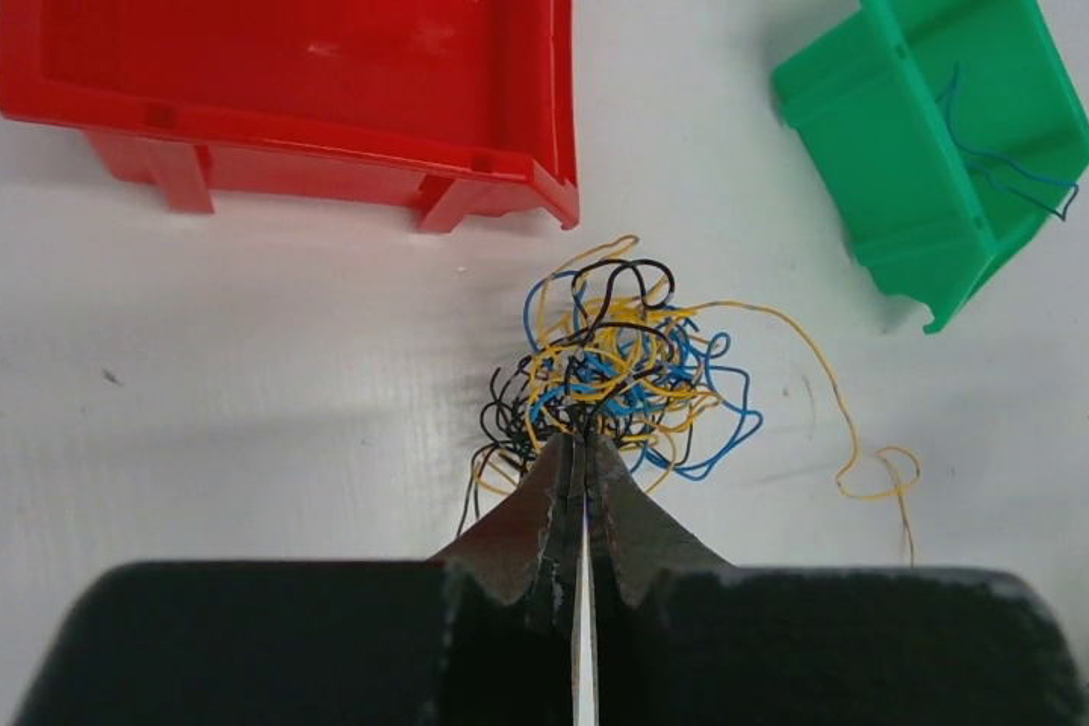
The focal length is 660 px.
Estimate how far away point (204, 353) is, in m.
0.245
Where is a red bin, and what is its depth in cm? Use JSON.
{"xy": [384, 102], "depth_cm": 27.5}
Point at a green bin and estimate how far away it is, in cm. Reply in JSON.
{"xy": [938, 220], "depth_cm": 33.0}
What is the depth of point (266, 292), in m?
0.255
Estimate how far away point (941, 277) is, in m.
0.349
